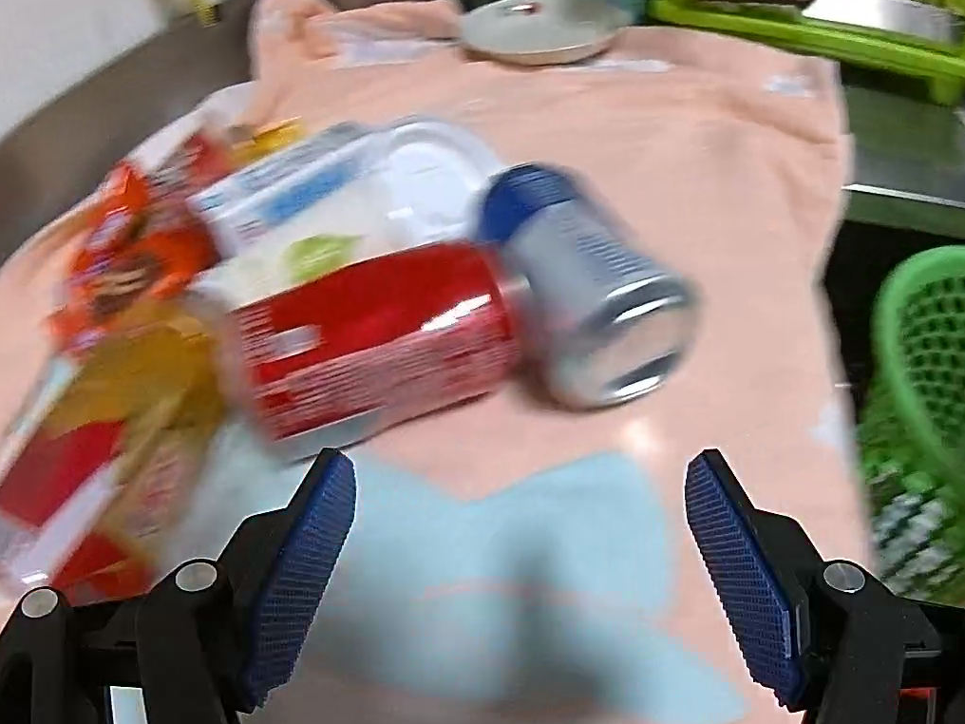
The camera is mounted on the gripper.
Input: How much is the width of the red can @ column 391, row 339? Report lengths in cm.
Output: It measures about 6.4 centimeters.
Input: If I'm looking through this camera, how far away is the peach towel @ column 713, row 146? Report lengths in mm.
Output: Around 396 millimeters.
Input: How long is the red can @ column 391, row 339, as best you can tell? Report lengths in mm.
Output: close to 107 millimeters
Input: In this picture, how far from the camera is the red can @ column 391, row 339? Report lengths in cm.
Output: Roughly 20.5 centimeters from the viewpoint.
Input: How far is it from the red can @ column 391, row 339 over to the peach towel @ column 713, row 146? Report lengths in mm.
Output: About 295 millimeters apart.
